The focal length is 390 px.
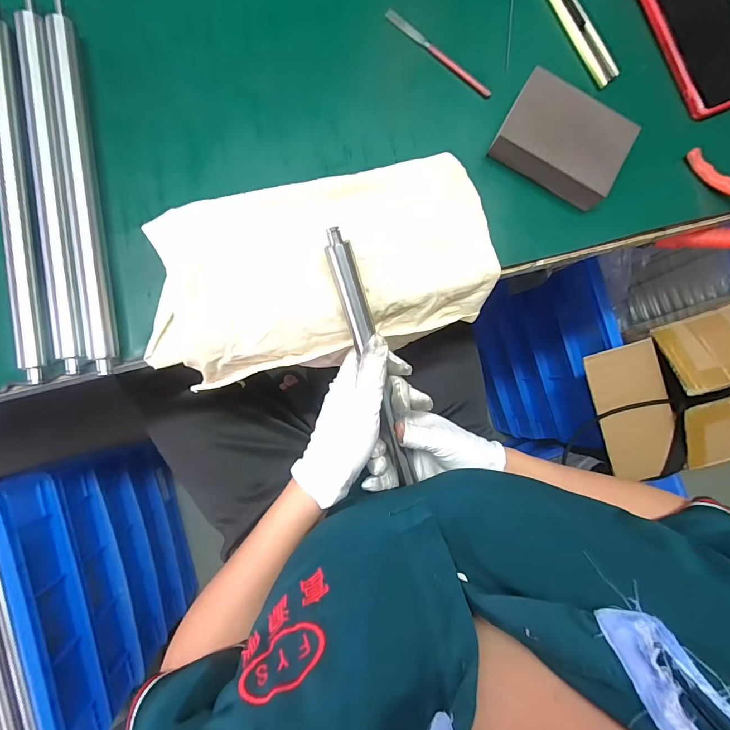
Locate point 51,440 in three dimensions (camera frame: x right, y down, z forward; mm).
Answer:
(-1080, 263, 1307)

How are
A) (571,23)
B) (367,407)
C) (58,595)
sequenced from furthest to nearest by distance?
(58,595), (571,23), (367,407)

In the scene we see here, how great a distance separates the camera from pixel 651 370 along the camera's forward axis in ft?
1.707

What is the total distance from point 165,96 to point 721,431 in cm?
71.6

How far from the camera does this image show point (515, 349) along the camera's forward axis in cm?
86.1

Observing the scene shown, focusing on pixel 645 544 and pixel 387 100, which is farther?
pixel 387 100

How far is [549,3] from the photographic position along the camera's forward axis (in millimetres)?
327

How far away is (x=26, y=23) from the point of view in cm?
27.1

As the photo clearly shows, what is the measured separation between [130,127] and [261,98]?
10.2cm

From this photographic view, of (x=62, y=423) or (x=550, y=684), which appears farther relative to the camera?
(x=62, y=423)

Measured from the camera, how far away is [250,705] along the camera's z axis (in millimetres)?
184

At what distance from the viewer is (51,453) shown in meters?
1.292

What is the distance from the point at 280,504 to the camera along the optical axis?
0.299 meters

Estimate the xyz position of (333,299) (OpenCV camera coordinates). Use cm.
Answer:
(-2.4, -4.9, 29.2)

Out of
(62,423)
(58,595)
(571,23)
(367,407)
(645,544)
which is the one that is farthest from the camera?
(62,423)

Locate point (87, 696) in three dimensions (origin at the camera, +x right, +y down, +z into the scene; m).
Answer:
(-0.390, 0.466, 0.527)

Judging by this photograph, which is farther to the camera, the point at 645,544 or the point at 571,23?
the point at 571,23

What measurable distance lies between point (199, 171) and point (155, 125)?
48 mm

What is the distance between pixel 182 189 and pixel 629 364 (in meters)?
0.557

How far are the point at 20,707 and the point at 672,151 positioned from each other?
0.917 m

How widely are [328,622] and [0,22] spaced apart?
451 mm

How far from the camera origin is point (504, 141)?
0.987ft

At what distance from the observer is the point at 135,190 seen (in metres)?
0.288
